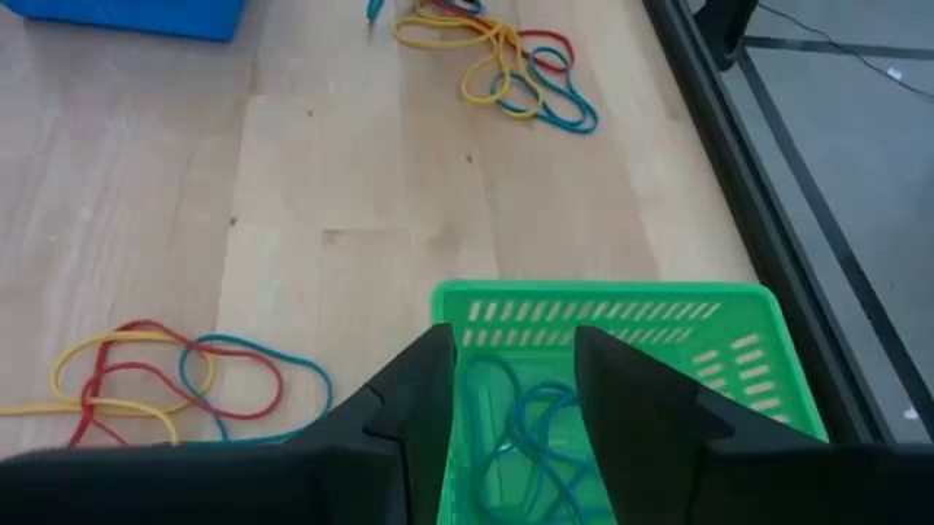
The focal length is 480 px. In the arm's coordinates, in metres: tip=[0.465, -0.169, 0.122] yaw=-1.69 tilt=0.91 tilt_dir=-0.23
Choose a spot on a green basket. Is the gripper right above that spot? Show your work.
Green basket: pixel (599, 301)
Spot straight below the gripper: (453, 444)
Gap right in the image ≈ 0.056 m
Gap up in the image ≈ 0.051 m
Image right, in the arm's axes = (cos(yaw), sin(yaw)) = (cos(-1.69), sin(-1.69)) = (-0.119, -0.993)
Image up, in the arm's axes = (-sin(yaw), cos(yaw)) = (0.993, -0.119)
Move = gap right × image right + gap up × image up = 0.056 × (-0.119, -0.993) + 0.051 × (0.993, -0.119) = (0.044, -0.062) m
Goal = tip + move = (0.465, -0.169) + (0.044, -0.062) = (0.509, -0.231) m
Length of the move = √(0.044² + (-0.062)²) = 0.076 m
Lined up (within 0.02 m)? 0.076 ≥ 0.02, so no
